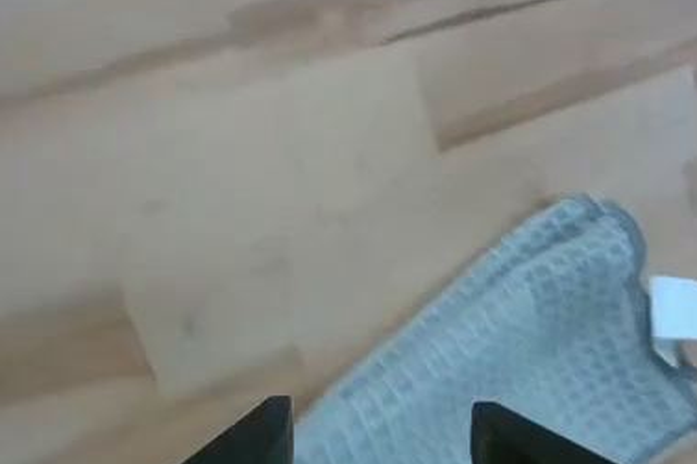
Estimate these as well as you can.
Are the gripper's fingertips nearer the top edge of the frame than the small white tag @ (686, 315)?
No.

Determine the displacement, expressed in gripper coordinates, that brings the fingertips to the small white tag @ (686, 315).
Right: 13.9 centimetres, then down: 2.8 centimetres, then forward: 13.8 centimetres.

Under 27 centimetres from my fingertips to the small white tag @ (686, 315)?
Yes.

